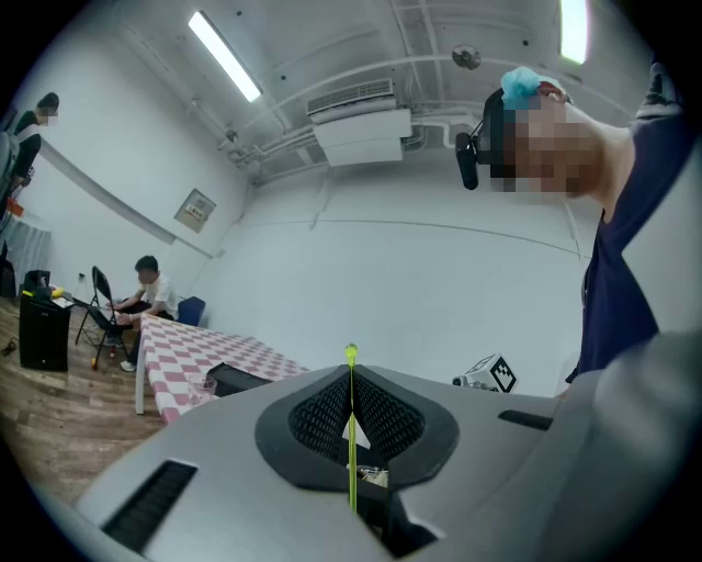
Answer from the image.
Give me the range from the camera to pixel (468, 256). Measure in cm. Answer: 108.7 centimeters or so.
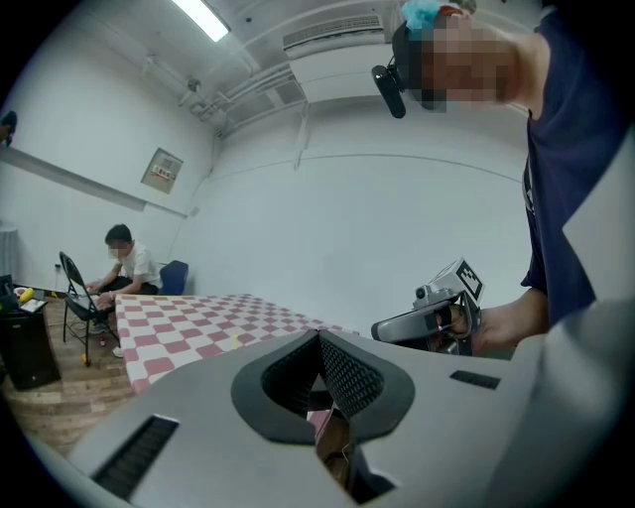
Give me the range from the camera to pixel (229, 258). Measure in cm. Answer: 146.7 centimeters or so.
